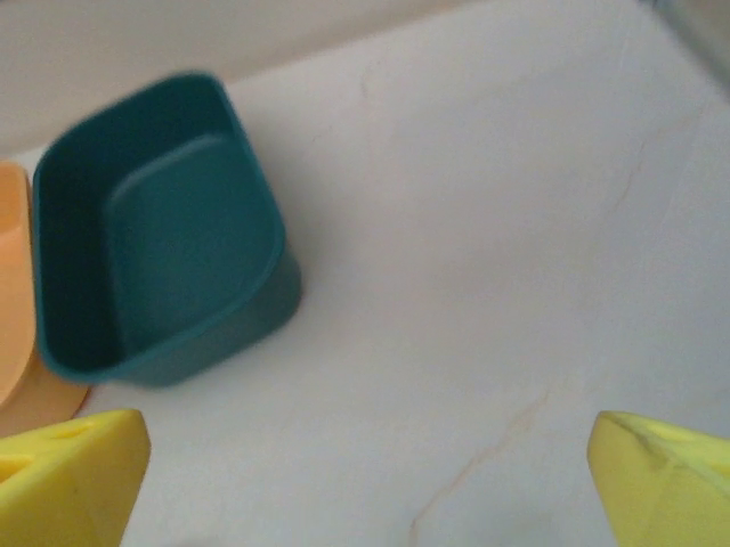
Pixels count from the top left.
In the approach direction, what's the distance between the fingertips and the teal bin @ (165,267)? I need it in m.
About 0.244 m along the axis.
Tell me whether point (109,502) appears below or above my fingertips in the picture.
Point (109,502) appears below the fingertips in the picture.
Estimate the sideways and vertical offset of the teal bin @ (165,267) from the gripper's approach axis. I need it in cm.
Move the gripper 15.8 cm left and 8.1 cm down.
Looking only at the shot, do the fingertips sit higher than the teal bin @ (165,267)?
No.
